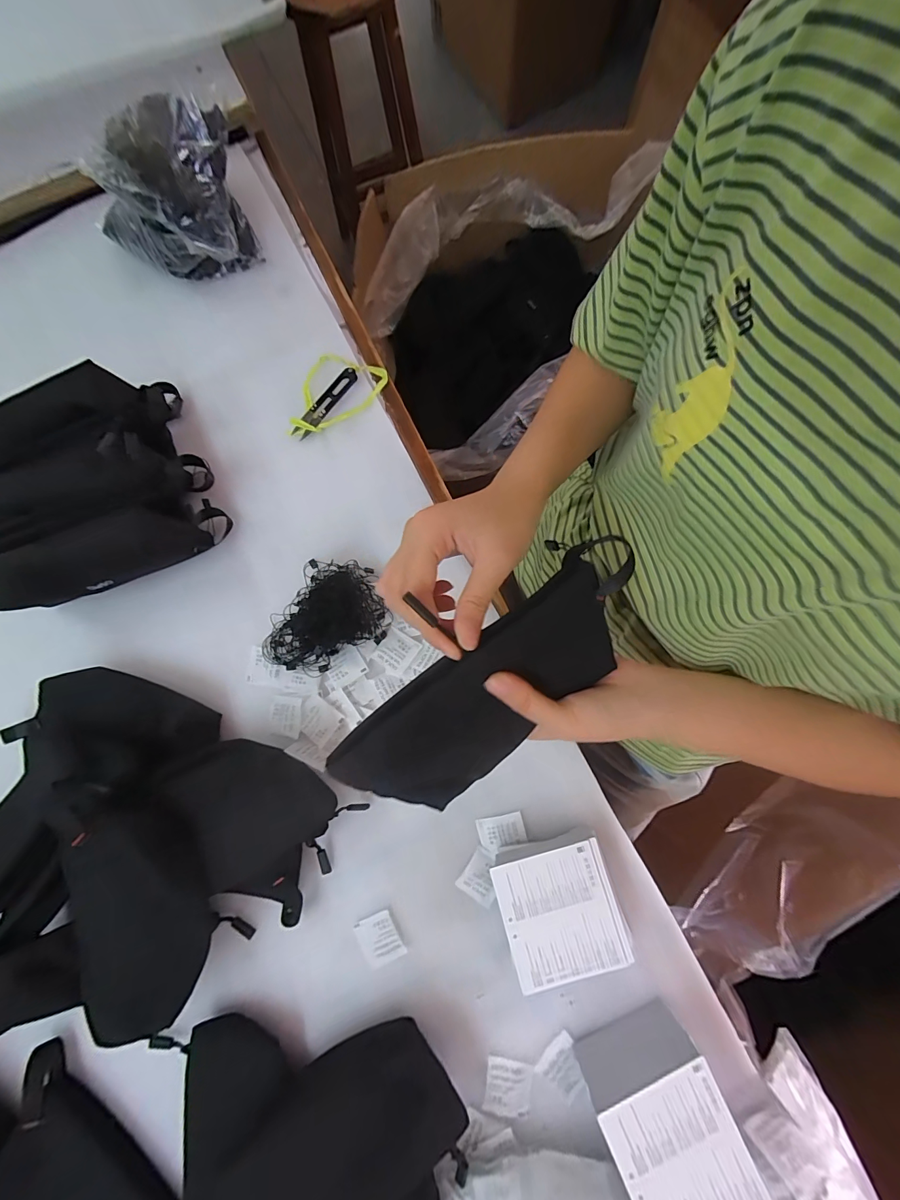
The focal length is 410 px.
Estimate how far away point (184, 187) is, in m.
0.41
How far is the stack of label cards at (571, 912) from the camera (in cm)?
36.1
